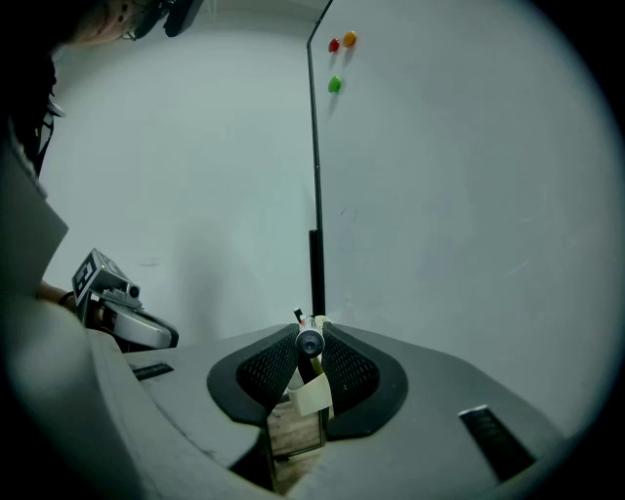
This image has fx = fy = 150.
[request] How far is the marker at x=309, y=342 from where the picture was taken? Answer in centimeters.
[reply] 9.0 cm
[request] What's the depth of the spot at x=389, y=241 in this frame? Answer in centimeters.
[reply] 12.4 cm
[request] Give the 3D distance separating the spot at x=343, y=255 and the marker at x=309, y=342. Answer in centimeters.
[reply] 13.1 cm
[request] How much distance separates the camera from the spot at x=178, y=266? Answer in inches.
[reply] 20.7 in
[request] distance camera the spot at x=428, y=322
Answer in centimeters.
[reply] 8.9 cm
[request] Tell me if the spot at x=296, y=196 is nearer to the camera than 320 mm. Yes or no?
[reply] no
